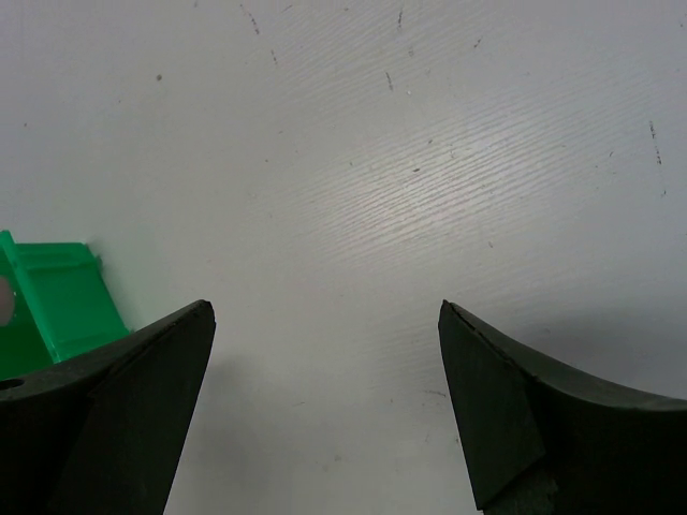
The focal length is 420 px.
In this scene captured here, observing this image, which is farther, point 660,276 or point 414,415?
point 414,415

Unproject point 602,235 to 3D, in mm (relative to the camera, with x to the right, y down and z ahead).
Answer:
(159, -17, 256)

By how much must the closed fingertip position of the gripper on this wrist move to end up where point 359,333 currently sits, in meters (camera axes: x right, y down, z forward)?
(0.018, 0.037, 0.175)

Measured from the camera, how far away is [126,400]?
3.54 inches

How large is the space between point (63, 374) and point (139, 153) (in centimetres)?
37.8

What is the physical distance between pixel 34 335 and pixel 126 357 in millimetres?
463

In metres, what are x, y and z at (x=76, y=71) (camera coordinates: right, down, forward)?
(-0.280, -0.202, 0.435)

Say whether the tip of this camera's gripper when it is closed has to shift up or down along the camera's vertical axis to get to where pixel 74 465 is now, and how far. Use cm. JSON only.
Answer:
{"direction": "down", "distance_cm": 1.9}

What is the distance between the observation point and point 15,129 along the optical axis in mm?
481

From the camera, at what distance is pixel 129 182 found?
41.4cm

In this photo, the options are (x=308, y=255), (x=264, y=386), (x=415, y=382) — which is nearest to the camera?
(x=415, y=382)

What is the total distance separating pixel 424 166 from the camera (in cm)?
29.7

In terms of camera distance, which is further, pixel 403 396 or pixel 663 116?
pixel 403 396

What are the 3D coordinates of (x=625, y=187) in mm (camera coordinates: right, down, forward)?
(169, -46, 250)

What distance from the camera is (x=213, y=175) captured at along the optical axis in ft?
1.222

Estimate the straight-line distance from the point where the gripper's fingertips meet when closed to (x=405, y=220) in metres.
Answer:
0.171

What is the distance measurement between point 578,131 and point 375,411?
239 mm

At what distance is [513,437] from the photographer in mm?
85

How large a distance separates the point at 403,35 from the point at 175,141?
223 millimetres

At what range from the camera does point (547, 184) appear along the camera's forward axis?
0.267 meters

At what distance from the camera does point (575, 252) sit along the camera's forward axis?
26.3 centimetres

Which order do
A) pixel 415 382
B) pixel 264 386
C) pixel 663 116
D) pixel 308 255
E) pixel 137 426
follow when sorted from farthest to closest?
pixel 264 386
pixel 308 255
pixel 415 382
pixel 663 116
pixel 137 426

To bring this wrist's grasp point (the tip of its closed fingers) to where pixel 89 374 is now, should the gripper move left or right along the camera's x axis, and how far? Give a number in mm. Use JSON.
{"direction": "left", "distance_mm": 43}

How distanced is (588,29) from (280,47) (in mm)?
220

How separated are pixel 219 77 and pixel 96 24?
0.566ft

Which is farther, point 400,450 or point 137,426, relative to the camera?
point 400,450

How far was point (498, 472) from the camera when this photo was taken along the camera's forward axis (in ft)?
0.305
